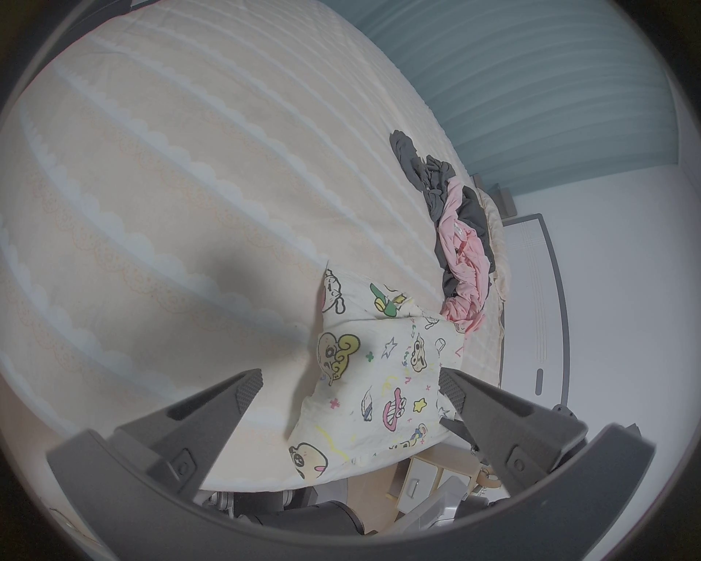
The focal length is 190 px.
(1) Pixel (x=513, y=369) or pixel (x=300, y=303), which one's closer?
Solution: Pixel (x=300, y=303).
(2) Please report the distance between the lens and pixel (x=332, y=249).
Solution: ~20.4 centimeters.
(3) For this photo, is pixel (x=404, y=130) or pixel (x=200, y=237) closer to the camera?
Solution: Pixel (x=200, y=237).
(4) Let me know the depth of pixel (x=199, y=266).
Solution: ~11.7 centimeters.
